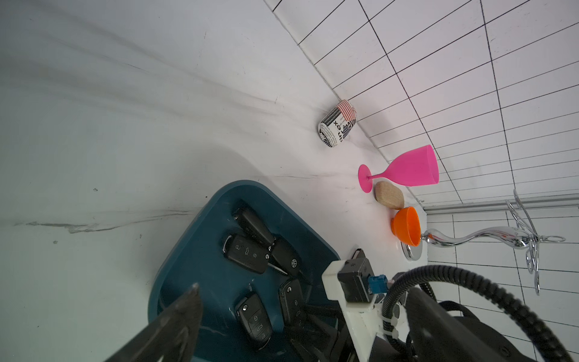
* **fingertip plane to the black flip car key near [246, 217] (cm):** 15.1
* **sideways offset of the black flip car key near [246, 217] from fingertips (cm; use signs: + is left):** 6.8
